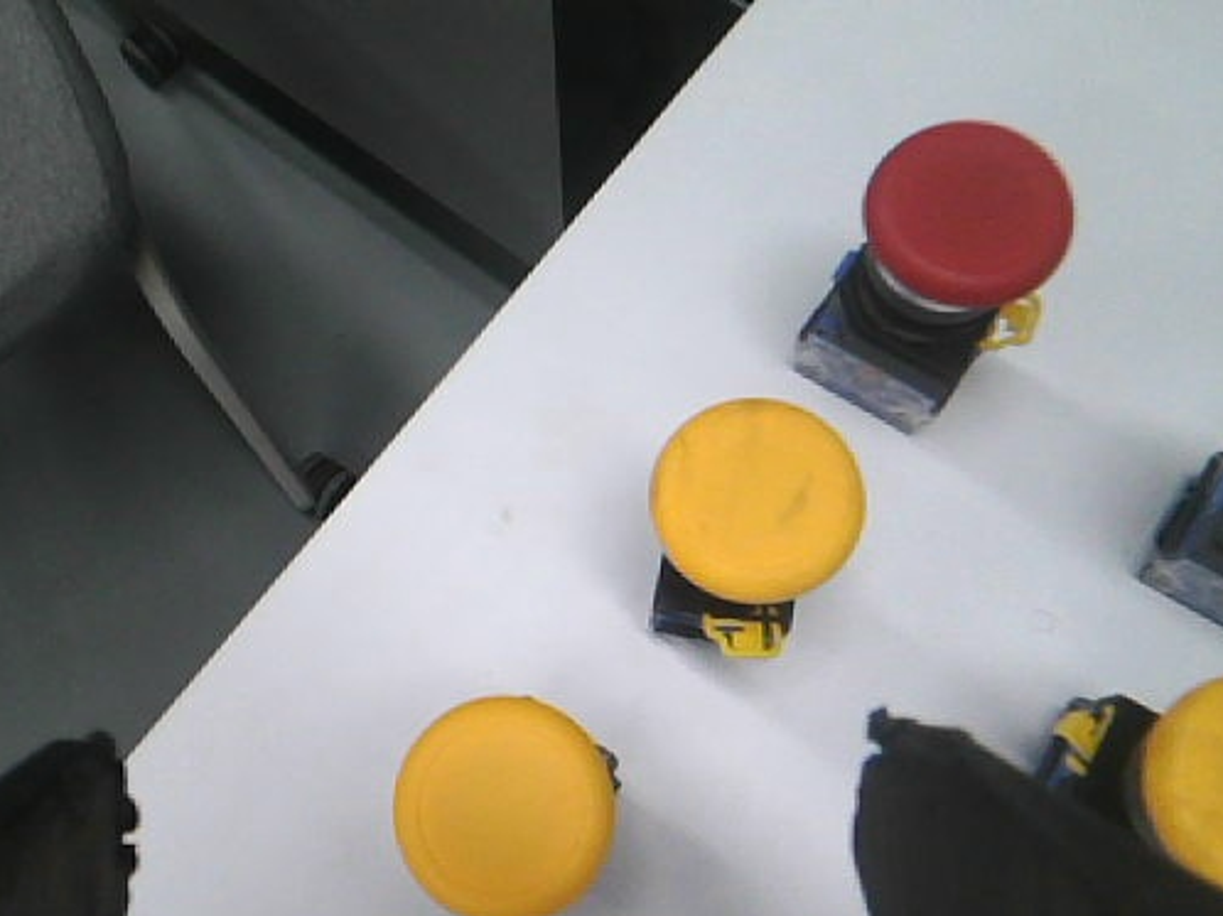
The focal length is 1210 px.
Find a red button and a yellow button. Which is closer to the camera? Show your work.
Red button: at (966, 202), depth ≈ 22.7 cm
Yellow button: at (507, 809), depth ≈ 20.4 cm
Compare the depths: 20.4 < 22.7
Closer: yellow button
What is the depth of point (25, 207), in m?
0.655
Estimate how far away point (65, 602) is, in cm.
106.7
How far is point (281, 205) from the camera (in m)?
1.143
